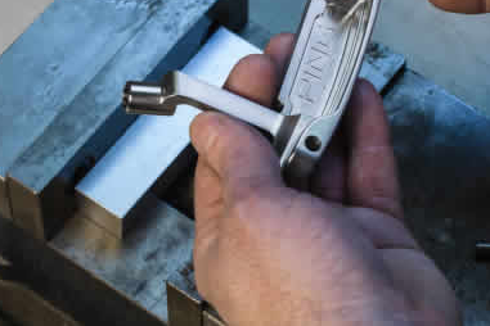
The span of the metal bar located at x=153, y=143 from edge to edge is 24 mm.
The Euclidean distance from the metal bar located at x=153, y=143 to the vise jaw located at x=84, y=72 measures 47 mm.
